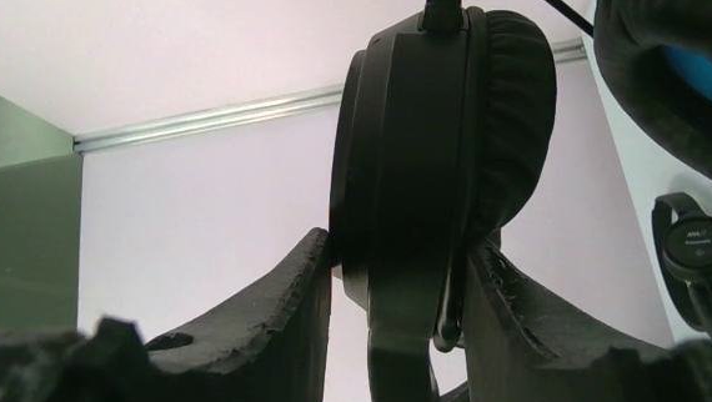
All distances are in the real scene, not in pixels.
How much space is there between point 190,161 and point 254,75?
0.679ft

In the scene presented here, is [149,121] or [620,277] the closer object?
[620,277]

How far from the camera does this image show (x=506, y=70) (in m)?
0.127

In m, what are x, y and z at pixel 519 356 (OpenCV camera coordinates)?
(0.021, 0.020, 0.068)

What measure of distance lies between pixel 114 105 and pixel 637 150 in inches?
33.48

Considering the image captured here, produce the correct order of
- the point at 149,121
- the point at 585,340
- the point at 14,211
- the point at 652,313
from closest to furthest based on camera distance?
the point at 585,340 → the point at 652,313 → the point at 149,121 → the point at 14,211

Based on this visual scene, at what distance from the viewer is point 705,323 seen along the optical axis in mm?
514

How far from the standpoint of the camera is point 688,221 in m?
0.531

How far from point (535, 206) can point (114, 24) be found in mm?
691

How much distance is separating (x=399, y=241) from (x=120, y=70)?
84.9cm

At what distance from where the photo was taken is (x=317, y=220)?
929 millimetres

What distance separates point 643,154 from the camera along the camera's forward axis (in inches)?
27.44

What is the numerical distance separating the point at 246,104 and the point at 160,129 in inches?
6.52

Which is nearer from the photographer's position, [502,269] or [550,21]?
[502,269]

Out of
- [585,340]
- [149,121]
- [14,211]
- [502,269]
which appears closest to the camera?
[585,340]

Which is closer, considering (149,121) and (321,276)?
(321,276)

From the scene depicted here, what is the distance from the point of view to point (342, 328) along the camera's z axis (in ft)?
2.889

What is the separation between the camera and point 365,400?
845mm

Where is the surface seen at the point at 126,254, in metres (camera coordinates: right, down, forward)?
(-0.396, 0.091, 0.973)

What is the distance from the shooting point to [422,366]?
0.485 ft

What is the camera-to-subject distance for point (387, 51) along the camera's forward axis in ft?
0.427

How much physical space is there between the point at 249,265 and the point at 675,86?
2.723ft

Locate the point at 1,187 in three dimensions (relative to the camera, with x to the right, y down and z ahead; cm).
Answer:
(-81.6, -3.2, 130.3)
